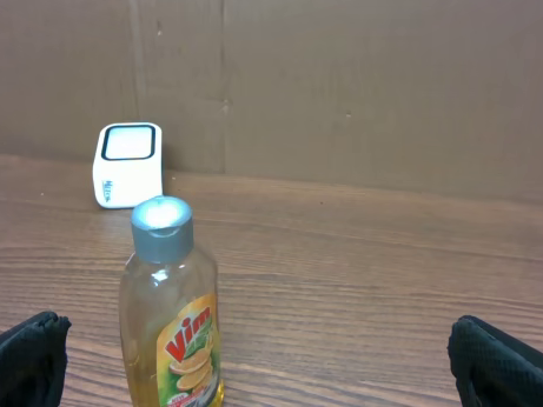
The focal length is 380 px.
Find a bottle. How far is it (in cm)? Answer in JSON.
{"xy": [167, 288], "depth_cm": 19.7}
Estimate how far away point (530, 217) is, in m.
0.545
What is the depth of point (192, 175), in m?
0.645
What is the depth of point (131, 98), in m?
0.627
